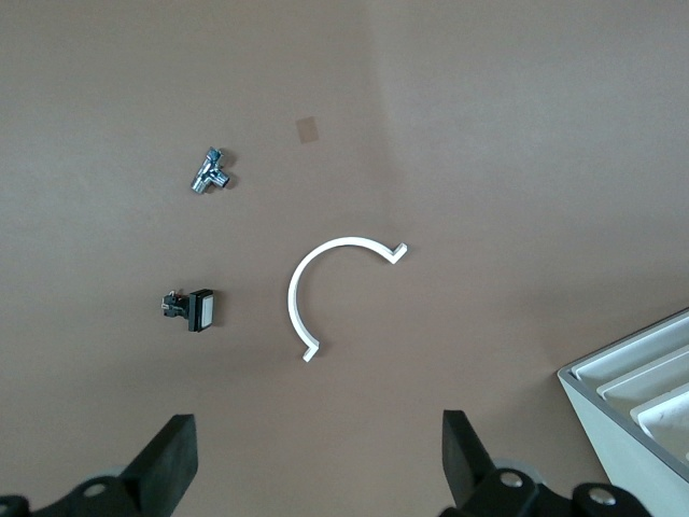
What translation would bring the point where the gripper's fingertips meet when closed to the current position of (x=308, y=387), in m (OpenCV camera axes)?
(-0.044, 0.107, 0.405)

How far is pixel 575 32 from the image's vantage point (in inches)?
19.86

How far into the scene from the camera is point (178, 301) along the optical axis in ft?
1.76

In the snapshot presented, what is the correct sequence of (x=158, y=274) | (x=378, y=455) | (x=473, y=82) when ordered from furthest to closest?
(x=378, y=455) > (x=158, y=274) > (x=473, y=82)

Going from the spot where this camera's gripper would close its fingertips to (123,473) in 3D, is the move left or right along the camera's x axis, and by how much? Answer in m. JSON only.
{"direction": "left", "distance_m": 0.052}

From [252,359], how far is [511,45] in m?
0.52

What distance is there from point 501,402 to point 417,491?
0.579ft

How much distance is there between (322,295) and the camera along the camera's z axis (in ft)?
1.81

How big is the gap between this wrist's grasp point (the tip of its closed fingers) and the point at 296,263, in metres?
0.39

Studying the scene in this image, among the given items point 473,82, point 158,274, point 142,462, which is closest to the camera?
point 142,462

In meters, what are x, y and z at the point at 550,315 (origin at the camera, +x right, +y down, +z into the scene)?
(0.271, 0.069, 0.554)

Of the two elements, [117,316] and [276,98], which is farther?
[117,316]

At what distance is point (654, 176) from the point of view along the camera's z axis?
1.731 ft

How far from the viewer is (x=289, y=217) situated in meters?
0.54

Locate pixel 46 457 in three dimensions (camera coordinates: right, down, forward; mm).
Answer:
(-425, 274, 585)

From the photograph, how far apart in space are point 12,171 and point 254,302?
35.0cm

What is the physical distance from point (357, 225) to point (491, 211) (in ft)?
0.57

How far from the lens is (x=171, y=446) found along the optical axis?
0.13m

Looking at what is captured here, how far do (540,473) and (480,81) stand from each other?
54.0 centimetres

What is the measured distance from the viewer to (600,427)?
493 mm

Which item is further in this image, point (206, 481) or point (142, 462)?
point (206, 481)

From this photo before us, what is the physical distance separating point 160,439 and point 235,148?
1.477 ft

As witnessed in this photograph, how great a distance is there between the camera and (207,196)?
1.748ft

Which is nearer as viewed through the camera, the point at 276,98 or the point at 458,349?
the point at 276,98

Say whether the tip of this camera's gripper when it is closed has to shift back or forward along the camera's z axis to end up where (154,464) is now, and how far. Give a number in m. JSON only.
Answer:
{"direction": "back", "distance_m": 0.046}

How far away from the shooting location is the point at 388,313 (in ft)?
1.82

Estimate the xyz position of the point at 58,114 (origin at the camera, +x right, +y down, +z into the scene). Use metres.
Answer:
(-0.363, -0.187, 0.519)
